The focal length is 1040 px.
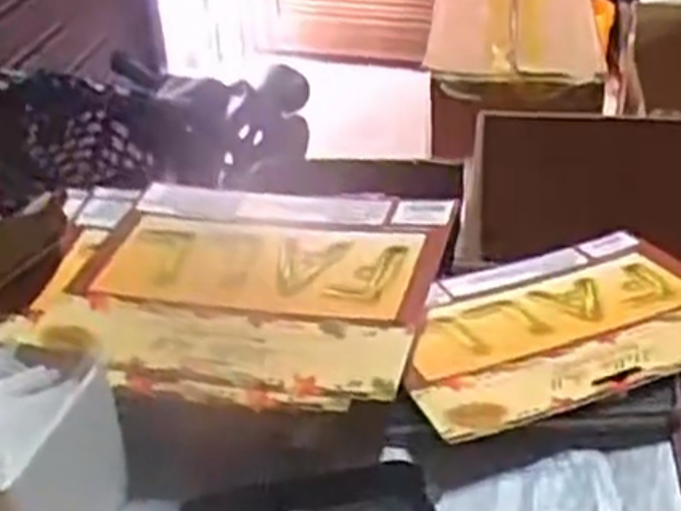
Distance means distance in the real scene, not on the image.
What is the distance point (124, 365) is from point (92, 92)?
2.451ft

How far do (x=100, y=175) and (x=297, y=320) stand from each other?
2.483 ft

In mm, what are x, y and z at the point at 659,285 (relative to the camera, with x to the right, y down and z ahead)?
(182, 17, 587)

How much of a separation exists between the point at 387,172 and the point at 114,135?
1.234ft

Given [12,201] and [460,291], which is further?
[12,201]

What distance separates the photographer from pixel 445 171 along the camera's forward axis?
4.765 ft

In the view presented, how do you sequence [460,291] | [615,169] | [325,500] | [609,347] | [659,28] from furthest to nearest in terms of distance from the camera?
[659,28] > [615,169] > [460,291] > [609,347] > [325,500]

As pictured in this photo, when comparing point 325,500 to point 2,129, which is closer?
point 325,500

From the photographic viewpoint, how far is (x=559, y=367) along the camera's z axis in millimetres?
527

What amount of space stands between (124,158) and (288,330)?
765mm

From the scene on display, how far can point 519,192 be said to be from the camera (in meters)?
1.441

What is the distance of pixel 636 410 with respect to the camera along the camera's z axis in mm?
499

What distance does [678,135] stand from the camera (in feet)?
4.268

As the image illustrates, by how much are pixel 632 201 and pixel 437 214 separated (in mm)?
928

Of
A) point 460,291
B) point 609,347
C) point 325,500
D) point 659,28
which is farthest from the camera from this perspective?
point 659,28

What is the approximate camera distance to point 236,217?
60.5 centimetres

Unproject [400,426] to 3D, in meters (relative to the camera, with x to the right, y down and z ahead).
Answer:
(0.030, 0.086, 0.521)

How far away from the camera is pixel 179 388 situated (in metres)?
0.492

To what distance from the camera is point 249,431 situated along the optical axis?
512mm

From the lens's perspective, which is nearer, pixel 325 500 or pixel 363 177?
pixel 325 500

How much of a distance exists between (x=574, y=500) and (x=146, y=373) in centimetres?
21.0

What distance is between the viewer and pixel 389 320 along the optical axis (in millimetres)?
512

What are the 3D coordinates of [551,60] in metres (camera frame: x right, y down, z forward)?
(0.389, -0.359, 1.909)
